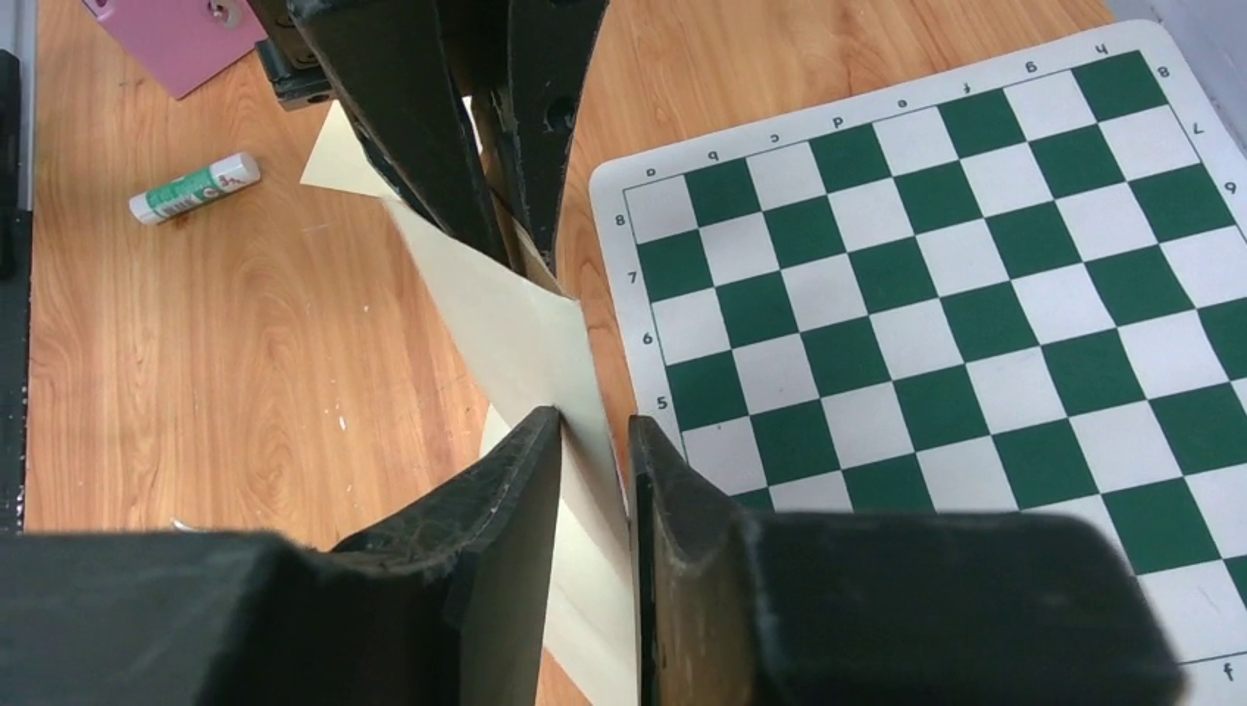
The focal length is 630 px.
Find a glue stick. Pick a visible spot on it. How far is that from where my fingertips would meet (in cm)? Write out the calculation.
Where the fingertips would meet: pixel (591, 426), depth ≈ 14.9 cm
Glue stick: pixel (222, 177), depth ≈ 40.9 cm
Ahead = object depth - fingertip depth = 40.9 - 14.9 = 26.0 cm
Right of the fingertips ≈ -25.2 cm
Down from the fingertips ≈ -13.1 cm
Total distance = √(ahead² + right² + down²) = √(26.0² + (-25.2)² + (-13.1)²) = 38.5 cm
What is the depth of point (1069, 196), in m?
0.333
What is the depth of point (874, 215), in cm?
34.8
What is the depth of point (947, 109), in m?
0.357
